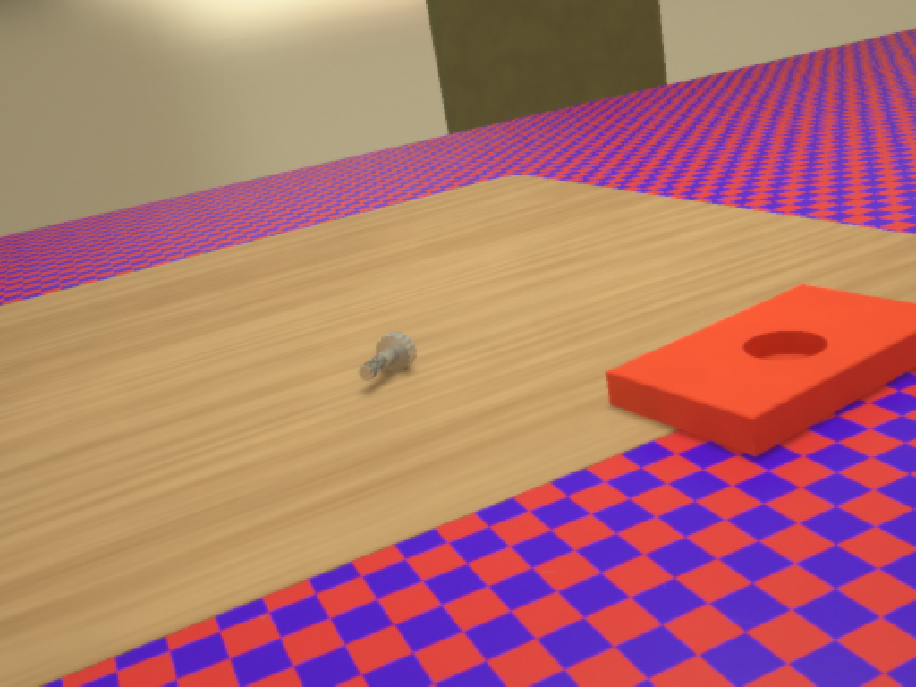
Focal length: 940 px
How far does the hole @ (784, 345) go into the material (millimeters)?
Approximately 8 mm
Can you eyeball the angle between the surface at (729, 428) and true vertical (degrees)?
Approximately 0°
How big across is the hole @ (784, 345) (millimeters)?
Approximately 24 mm
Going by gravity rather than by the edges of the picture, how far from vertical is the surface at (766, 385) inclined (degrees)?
Approximately 90°
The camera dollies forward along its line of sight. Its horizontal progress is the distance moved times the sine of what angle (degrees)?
Approximately 71°
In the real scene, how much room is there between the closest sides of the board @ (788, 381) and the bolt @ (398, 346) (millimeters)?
Approximately 82 mm
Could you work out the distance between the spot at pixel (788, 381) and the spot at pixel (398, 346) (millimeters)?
Approximately 139 mm
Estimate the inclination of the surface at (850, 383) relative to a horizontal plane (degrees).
Approximately 90°
